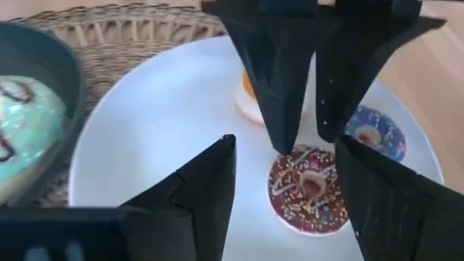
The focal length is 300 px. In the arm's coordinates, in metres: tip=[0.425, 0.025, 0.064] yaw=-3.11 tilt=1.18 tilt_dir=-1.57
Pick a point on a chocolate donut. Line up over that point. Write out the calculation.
Chocolate donut: at (304, 193)
Where the gripper would land: (267, 230)
Offset right in the picture: about 0.018 m
Offset up in the picture: about 0.014 m
Picture right, in the arm's axes = (cos(yaw), sin(yaw)) = (cos(-3.11), sin(-3.11)) = (-1.000, -0.032)
Picture up, in the arm's axes = (-sin(yaw), cos(yaw)) = (0.032, -1.000)
Move = offset right * picture right + offset up * picture up = 0.018 * (-1.000, -0.032) + 0.014 * (0.032, -1.000) = (-0.018, -0.015) m
Goal = tip + move = (0.425, 0.025) + (-0.018, -0.015) = (0.407, 0.010) m
Length of the move = sqrt((-0.018)^2 + (-0.015)^2) = 0.023 m
Lined up before moving (within 0.02 m)? 0.023 >= 0.02, so no
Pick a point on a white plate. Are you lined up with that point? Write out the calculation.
White plate: at (167, 110)
Where the gripper would land: (267, 230)
Offset right in the picture: about -0.066 m
Offset up in the picture: about 0.072 m
Picture right, in the arm's axes = (cos(yaw), sin(yaw)) = (cos(-3.11), sin(-3.11)) = (-1.000, -0.032)
Picture up, in the arm's axes = (-sin(yaw), cos(yaw)) = (0.032, -1.000)
Move = offset right * picture right + offset up * picture up = -0.066 * (-1.000, -0.032) + 0.072 * (0.032, -1.000) = (0.068, -0.070) m
Goal = tip + move = (0.425, 0.025) + (0.068, -0.070) = (0.493, -0.045) m
Length of the move = sqrt(0.068^2 + (-0.070)^2) = 0.098 m
Lined up (within 0.02 m)? 0.098 >= 0.02, so no
